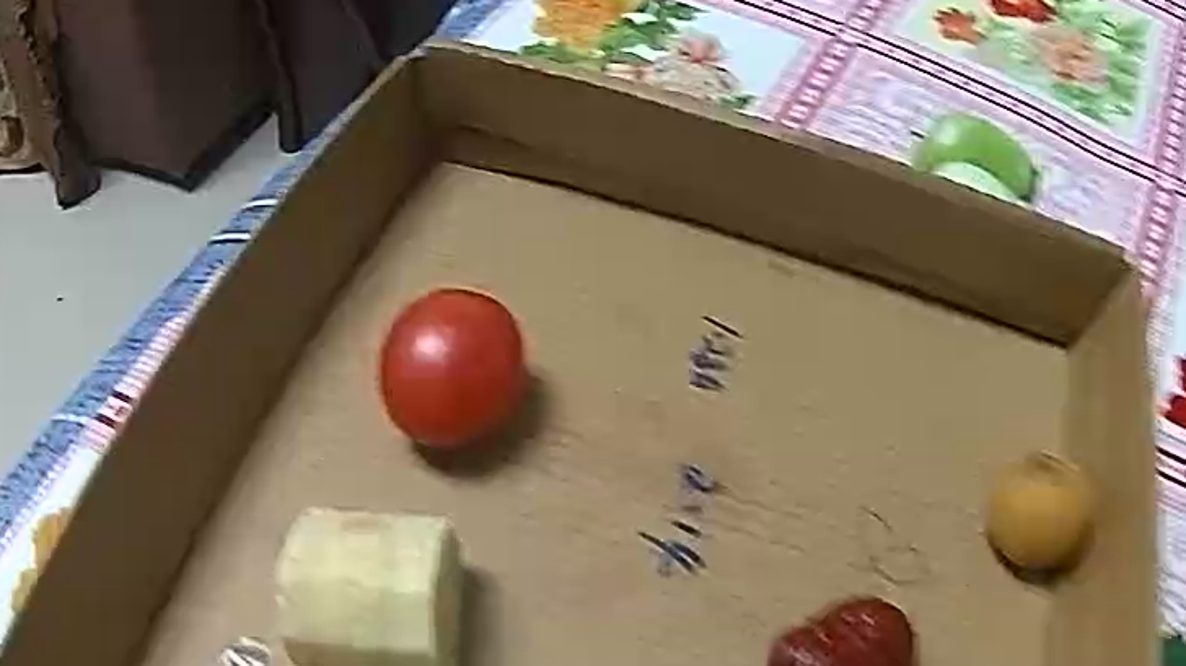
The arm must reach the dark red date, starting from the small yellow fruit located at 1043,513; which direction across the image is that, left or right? Left
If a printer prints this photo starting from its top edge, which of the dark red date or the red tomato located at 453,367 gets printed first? The red tomato
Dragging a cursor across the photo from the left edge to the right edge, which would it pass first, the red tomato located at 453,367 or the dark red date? The red tomato
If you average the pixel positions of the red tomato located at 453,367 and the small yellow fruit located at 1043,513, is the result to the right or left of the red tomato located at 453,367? Right
